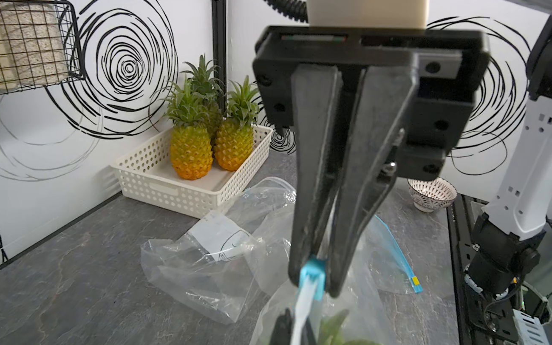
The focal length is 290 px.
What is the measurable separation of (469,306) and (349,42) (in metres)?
0.526

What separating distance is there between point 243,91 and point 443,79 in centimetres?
59.4

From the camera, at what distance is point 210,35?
849 millimetres

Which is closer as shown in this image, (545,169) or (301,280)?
(301,280)

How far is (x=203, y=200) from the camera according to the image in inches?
22.57

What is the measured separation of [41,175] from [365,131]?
0.639 meters

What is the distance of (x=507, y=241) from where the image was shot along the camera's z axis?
1.375ft

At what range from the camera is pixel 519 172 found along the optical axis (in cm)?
37.8

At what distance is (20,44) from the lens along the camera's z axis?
31.3 centimetres

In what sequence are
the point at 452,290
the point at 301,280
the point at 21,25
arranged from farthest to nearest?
the point at 452,290, the point at 21,25, the point at 301,280

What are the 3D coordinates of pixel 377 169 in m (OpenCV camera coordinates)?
(0.037, -0.001, 0.101)

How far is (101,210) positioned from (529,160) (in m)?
0.752

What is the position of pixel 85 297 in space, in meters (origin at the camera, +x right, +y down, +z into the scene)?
(-0.291, 0.179, 0.458)

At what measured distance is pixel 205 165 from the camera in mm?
718

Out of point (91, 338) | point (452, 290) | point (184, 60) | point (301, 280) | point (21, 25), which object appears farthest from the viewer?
point (184, 60)

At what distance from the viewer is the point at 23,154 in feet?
1.674

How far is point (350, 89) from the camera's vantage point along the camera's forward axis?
119 millimetres

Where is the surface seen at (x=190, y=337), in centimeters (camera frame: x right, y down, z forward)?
(-12.0, 21.8, 41.6)

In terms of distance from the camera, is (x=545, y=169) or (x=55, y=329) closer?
(x=545, y=169)

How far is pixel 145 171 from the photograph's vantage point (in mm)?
708

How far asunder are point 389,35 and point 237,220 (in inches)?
19.93

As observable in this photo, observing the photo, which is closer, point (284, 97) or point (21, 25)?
point (284, 97)

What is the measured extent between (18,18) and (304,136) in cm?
36.5
